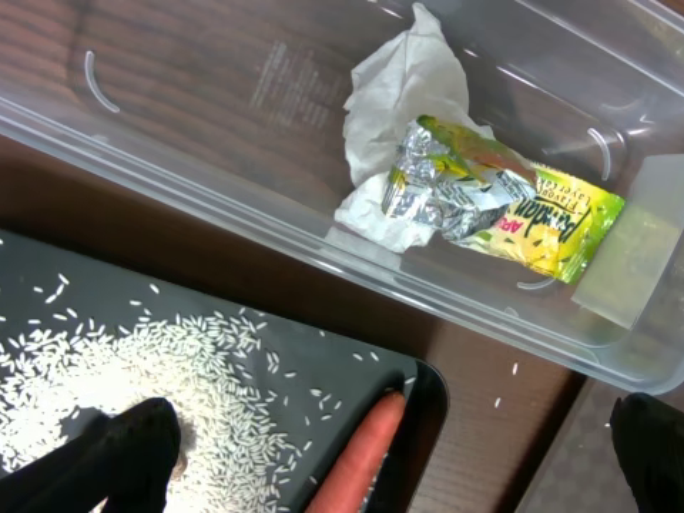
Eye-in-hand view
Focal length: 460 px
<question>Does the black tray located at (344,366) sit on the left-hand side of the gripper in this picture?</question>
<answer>yep</answer>
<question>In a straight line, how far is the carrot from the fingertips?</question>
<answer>183 mm</answer>
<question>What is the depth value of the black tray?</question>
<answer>268 mm</answer>
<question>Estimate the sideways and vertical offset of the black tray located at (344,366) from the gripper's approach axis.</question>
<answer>left: 30 mm / down: 103 mm</answer>
